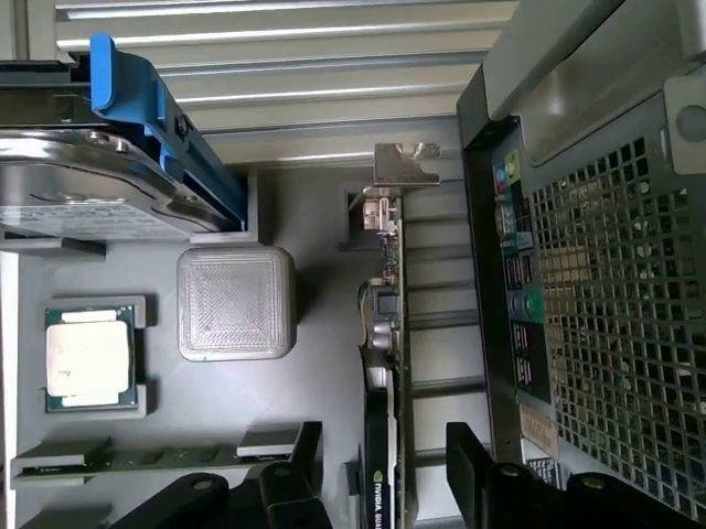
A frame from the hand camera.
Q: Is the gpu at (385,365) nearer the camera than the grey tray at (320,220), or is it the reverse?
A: The gpu.
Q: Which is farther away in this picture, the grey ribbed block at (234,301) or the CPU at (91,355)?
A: The CPU.
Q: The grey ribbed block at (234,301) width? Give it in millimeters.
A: 29 mm.
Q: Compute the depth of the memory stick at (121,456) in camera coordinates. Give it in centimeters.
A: 22.6 cm.
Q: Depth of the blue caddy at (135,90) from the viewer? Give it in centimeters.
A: 9.7 cm.
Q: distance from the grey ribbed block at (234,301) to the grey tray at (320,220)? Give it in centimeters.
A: 14.7 cm.
